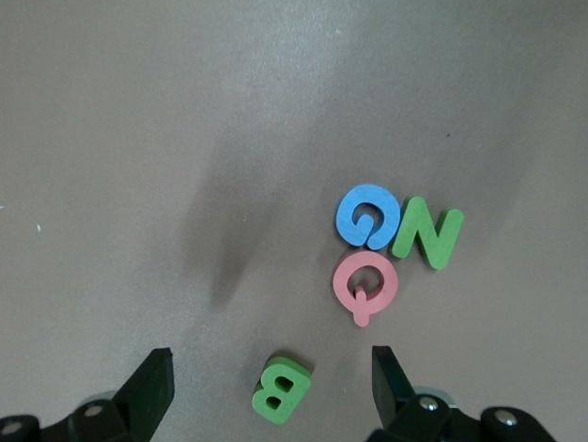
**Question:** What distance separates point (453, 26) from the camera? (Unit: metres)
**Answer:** Approximately 0.174 metres

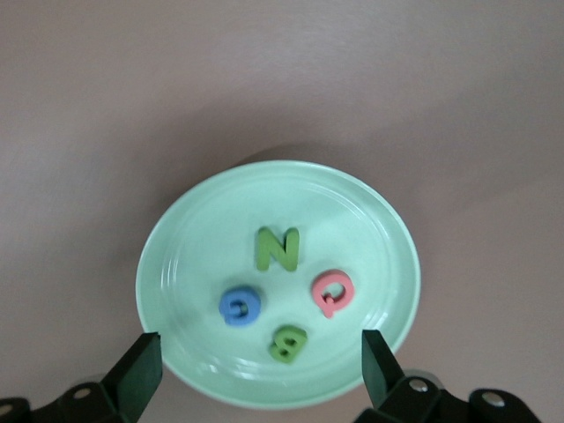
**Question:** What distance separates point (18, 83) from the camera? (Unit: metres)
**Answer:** Approximately 0.209 metres

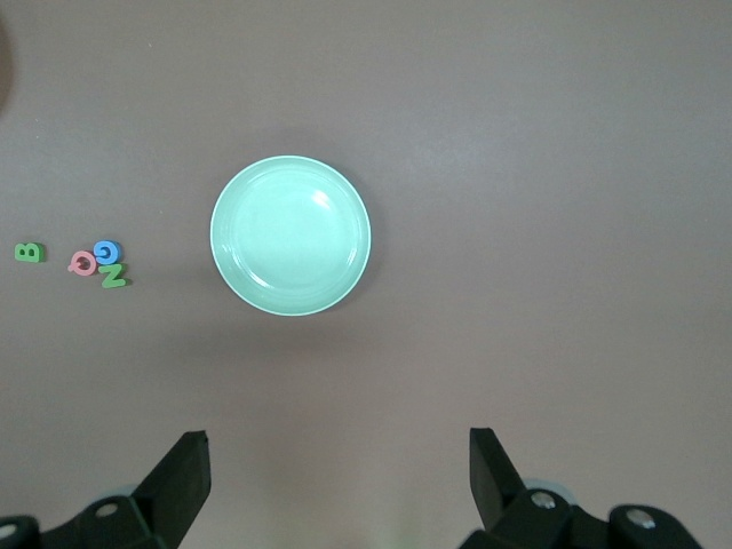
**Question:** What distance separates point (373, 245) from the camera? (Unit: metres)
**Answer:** Approximately 0.572 metres

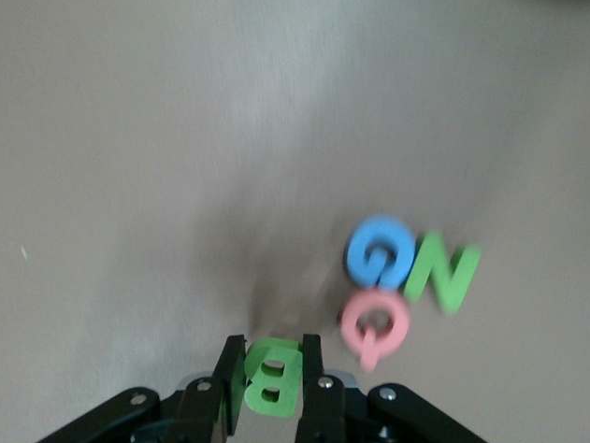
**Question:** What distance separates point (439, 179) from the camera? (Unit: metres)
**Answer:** Approximately 0.172 metres

